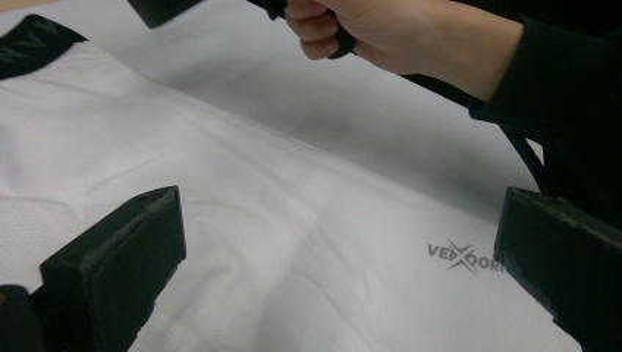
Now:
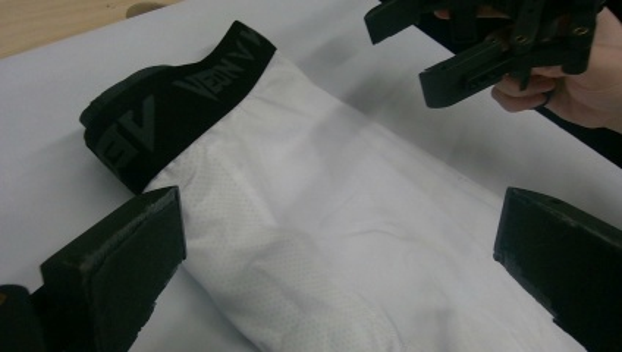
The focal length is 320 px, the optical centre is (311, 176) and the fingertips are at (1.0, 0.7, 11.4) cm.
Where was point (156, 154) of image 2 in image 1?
out of view
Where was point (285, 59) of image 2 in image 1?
[96, 48]
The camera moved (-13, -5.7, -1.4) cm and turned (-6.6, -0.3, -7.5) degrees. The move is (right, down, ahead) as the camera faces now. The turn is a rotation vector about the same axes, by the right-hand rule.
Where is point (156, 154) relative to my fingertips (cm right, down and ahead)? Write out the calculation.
Match in image 1: out of view, so can't triangulate
Depth by eye ≈ 14.1 cm
Right of the camera = (x - centre x) · depth / focal length = (156 - 311) · 14.1 / 320 = -6.8 cm
Down from the camera = (y - centre y) · depth / focal length = (154 - 176) · 14.1 / 320 = -1.0 cm
From the fingertips = (right, down, depth) - fingertips = (-6.8, -1.0, 14.1) - (1.0, 0.7, 11.4) = (-7.8, -1.7, 2.7) cm
Would closing now pinch that exact spot? no
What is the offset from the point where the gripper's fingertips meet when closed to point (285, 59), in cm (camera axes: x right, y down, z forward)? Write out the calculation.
Match in image 1: (96, 48)
Lens distortion: small
With the camera's turn undone = (96, 48) rotated by (6.6, 0.3, 7.5) degrees = (108, -26)
Parallax in x = 108 - 285 = -177 px
Pixels from centre = 108 - 311 = -203 px
Depth = (focal length · move right - pixels from centre · move ahead) / parallax = (320 · (-13) - (-203) · (-1.4)) / (-177) = (-4160 - 284.2) / (-177) = -4444.2 / (-177) = 25.1 cm
Right of the camera = (x - centre x) · depth / focal length = (285 - 311) · 25.1 / 320 = -2.0 cm
Down from the camera = (y - centre y) · depth / focal length = (59 - 176) · 25.1 / 320 = -9.2 cm
From the fingertips = (right, down, depth) - fingertips = (-2.0, -9.2, 25.1) - (1.0, 0.7, 11.4) = (-3.0, -9.9, 13.7) cm
Would closing now pinch that exact spot? no
